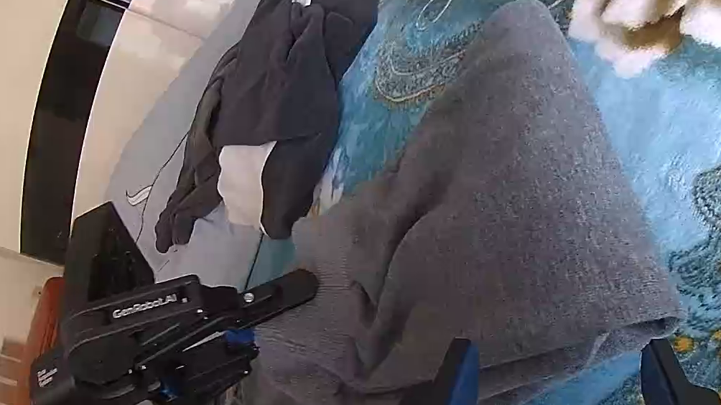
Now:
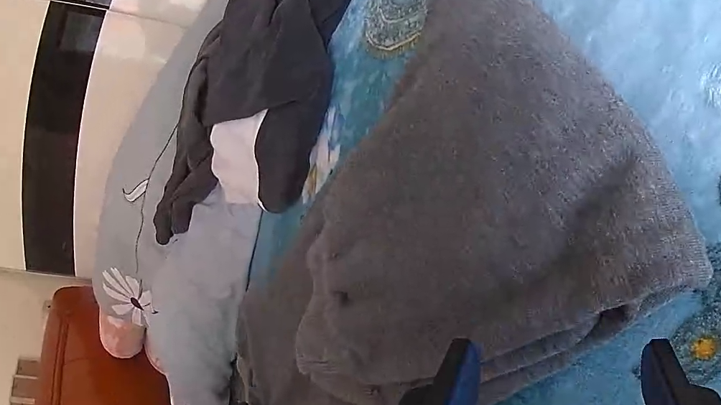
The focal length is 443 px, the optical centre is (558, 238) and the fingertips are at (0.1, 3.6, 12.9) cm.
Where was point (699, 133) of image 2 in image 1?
[656, 214]
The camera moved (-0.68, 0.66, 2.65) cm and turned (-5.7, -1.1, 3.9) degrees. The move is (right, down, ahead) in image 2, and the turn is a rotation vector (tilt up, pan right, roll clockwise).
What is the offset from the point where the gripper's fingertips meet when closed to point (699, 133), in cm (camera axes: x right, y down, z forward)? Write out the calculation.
In image 1: (656, 214)
Lens distortion: too large to triangulate
Depth by eye ≈ 14.0 cm
Right of the camera ≈ 4.7 cm
Down from the camera ≈ -3.5 cm
From the fingertips = (right, down, depth) − fingertips = (4.7, -3.5, 14.0) − (0.1, 3.6, 12.9) = (4.6, -7.1, 1.1) cm
If I closed now, would that point be between the fingertips? no
